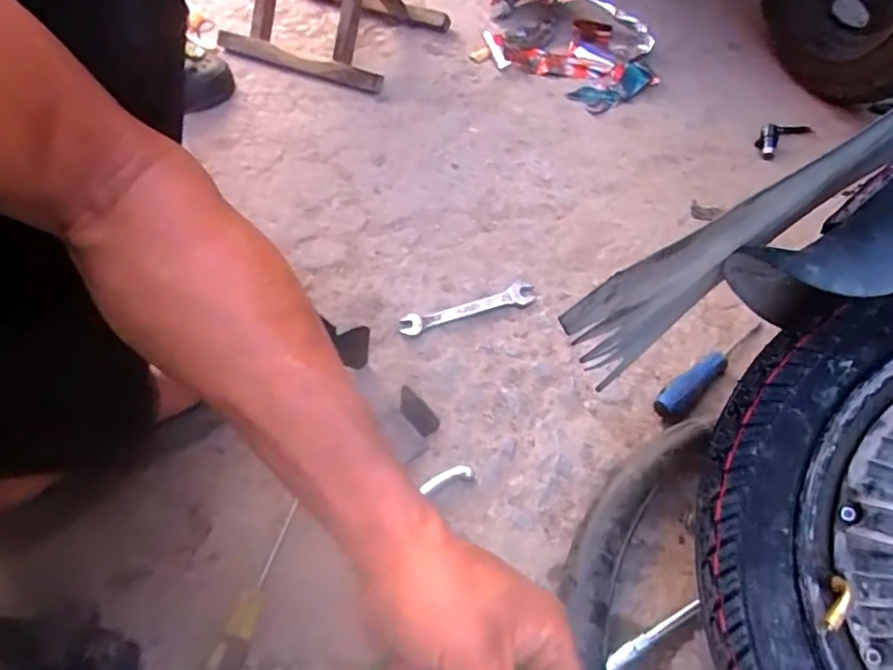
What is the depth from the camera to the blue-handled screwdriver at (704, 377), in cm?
60.8
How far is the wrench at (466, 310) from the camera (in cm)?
66.0
